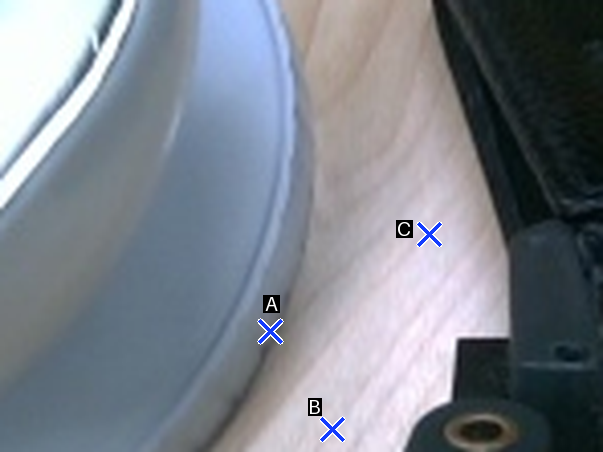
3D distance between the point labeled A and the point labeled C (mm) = 33
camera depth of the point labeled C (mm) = 162
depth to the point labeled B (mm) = 152
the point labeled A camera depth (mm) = 158
